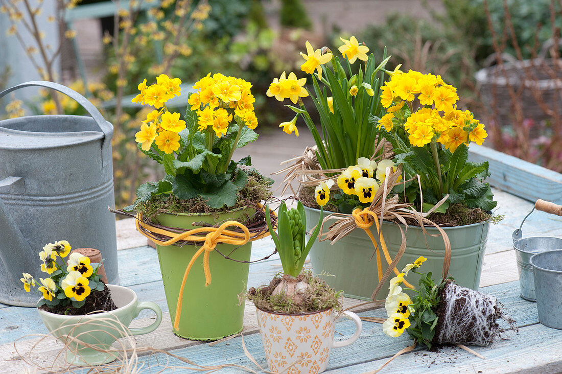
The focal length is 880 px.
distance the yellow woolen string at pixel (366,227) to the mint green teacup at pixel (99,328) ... 0.330 metres.
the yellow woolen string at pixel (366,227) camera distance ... 1.042 metres.
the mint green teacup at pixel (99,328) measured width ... 0.111 metres.
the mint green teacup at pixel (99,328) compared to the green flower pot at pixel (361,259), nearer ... The mint green teacup.
